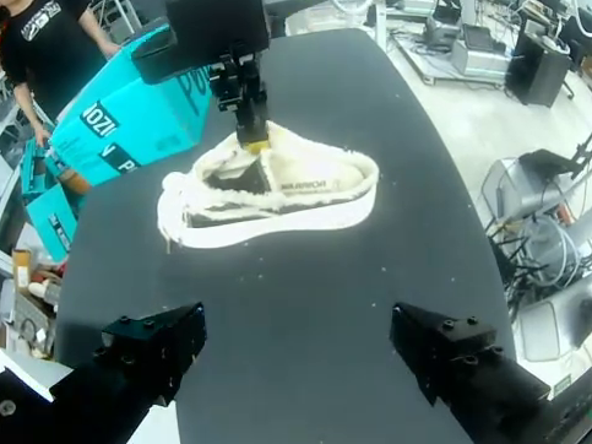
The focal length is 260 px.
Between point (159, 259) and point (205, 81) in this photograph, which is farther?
point (205, 81)

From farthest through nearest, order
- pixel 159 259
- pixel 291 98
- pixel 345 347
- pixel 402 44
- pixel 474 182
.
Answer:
pixel 402 44, pixel 474 182, pixel 291 98, pixel 159 259, pixel 345 347

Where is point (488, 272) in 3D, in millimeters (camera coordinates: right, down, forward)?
(215, 58, 227)

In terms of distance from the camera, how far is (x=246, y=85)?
177mm

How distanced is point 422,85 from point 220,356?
1839 mm

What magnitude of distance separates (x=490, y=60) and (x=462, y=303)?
1932 mm

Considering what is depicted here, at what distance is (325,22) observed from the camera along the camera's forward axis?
2.373 metres

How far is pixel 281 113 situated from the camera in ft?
1.315

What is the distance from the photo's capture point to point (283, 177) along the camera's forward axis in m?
0.290

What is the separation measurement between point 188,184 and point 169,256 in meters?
0.114

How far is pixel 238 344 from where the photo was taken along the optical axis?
24.5 centimetres

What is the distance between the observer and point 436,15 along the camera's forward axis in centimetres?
137.7

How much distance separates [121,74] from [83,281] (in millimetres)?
544

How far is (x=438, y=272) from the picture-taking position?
24.2 centimetres

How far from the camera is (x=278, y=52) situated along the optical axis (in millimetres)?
529

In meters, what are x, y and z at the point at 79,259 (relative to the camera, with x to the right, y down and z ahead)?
(-0.391, 0.071, 0.343)

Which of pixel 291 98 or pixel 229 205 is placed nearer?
pixel 229 205
